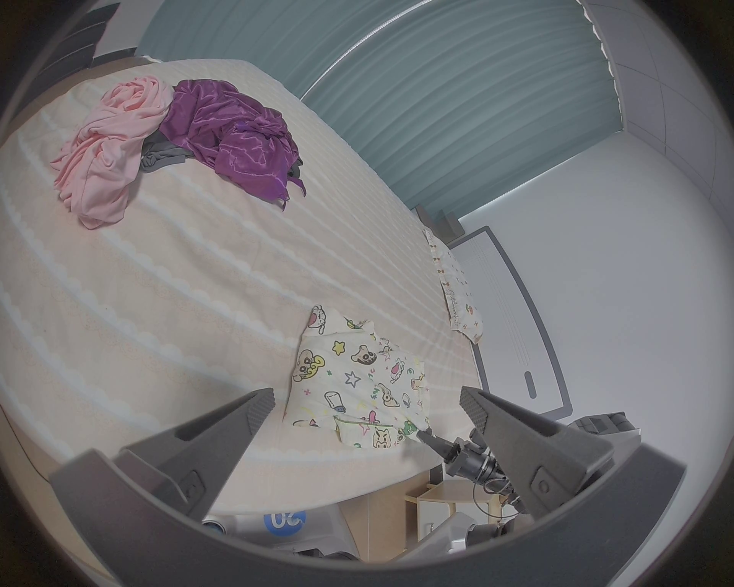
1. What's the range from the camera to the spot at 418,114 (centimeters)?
That's 104.9 cm.
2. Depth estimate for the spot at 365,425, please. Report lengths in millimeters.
The spot at 365,425 sits about 274 mm away.
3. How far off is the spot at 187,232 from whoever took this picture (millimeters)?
Looks like 211 mm.
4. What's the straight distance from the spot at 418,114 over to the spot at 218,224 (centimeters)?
Best guess: 150.7 cm.
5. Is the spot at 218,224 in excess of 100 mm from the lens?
Yes.
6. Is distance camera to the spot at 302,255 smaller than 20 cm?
No.
